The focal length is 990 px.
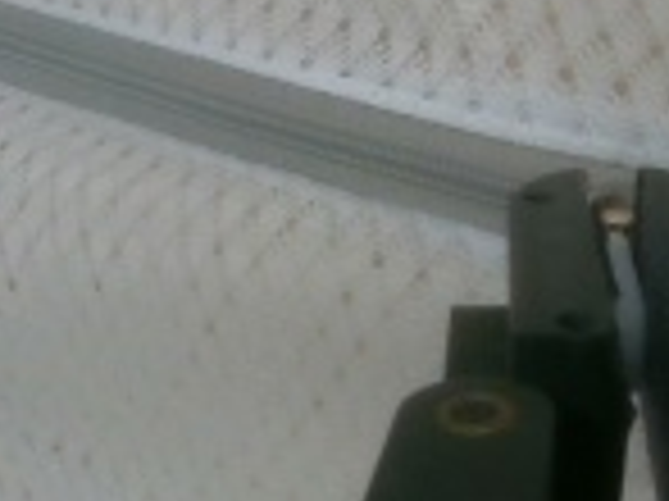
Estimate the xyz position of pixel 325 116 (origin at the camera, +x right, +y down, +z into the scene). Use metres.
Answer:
(-0.001, -0.023, 0.172)

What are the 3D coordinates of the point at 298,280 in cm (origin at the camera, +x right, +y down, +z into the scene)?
(-0.5, 0.5, 17.5)

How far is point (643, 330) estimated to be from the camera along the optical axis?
0.286ft

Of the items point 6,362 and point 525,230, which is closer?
point 525,230

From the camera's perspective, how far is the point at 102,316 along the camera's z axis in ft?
0.657

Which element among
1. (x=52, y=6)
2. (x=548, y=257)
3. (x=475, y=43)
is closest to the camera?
(x=548, y=257)

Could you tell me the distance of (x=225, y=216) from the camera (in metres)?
0.183

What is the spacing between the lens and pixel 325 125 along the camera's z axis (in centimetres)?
17.2

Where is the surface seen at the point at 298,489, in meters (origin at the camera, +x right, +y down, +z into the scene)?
(-0.005, 0.041, 0.179)

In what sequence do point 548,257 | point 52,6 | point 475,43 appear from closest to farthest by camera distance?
point 548,257, point 475,43, point 52,6

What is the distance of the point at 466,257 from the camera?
0.507ft

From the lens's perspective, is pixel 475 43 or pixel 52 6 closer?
pixel 475 43

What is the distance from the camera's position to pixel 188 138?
0.621 feet

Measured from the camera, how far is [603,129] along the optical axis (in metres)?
0.137

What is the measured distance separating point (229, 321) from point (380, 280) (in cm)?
3.2

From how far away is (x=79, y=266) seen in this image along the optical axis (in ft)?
0.660

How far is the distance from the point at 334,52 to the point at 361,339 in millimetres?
49

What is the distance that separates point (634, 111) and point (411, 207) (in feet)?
0.140

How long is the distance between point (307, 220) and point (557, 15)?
57 mm

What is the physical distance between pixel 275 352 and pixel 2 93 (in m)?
0.086

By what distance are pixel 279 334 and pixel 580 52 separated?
0.073 metres

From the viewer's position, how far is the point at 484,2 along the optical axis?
0.152m

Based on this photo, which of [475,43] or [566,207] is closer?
[566,207]
